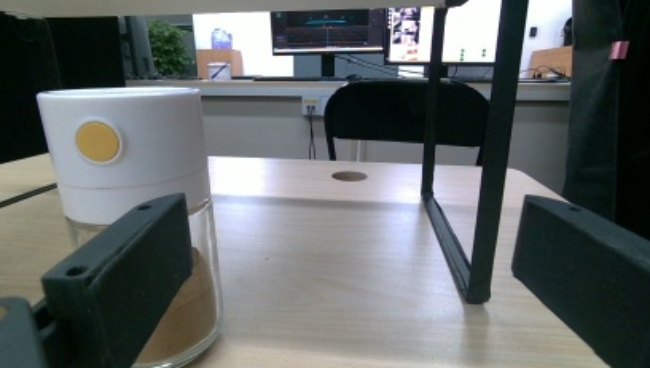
Q: Straight-line distance, pixel <528, 166> to the jar seen at <128, 153>? Round it. Reply in plain English.
A: My estimate is 1.7 m.
Q: Where along the depth axis is pixel <558, 39>, counting from the camera? Round it. Reply in plain English.
A: 3.9 m, roughly.
Q: Could you check which is nearer to the camera, pixel <97, 27> or the jar seen at <128, 153>? Reply in plain English.
A: The nearer one is the jar seen at <128, 153>.
Q: is pixel <201, 227> behind pixel <422, 58> depth-wise
Reply YES or NO.
A: NO.
Q: Work out how far pixel <303, 241> is from the camera's viewpoint. Round it. Reply in plain English.
A: 0.3 m.
Q: depth of pixel <528, 166>
Round it. Reply in plain English.
A: Close to 1.5 m.
Q: Is pixel <489, 46> less than 3 m from the camera? Reply YES or NO.
A: YES.
Q: Can you estimate how far pixel <489, 46> is from pixel <303, 241>? Round it. Reply in plain English.
A: Just about 1.7 m.
